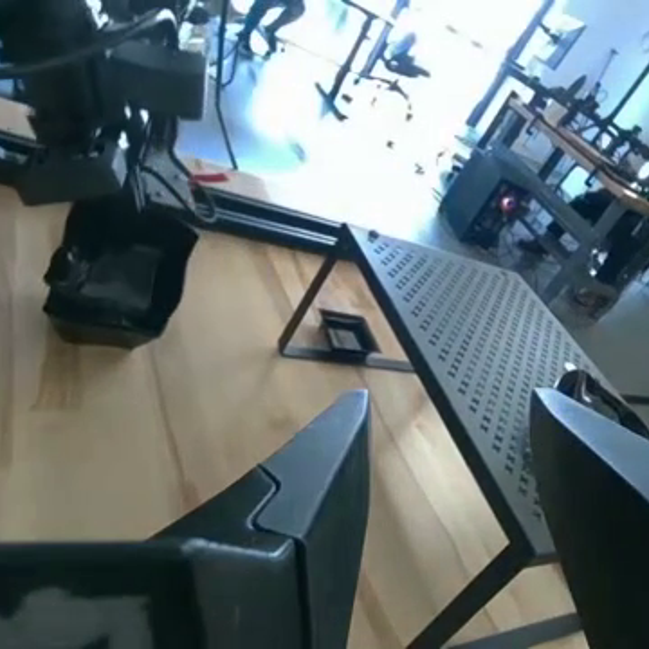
The gripper's remaining advance to be level with the black perforated stand at (489, 345) is 34.3cm.
Compared with the jaws, the black perforated stand at (489, 345) is off to the right.
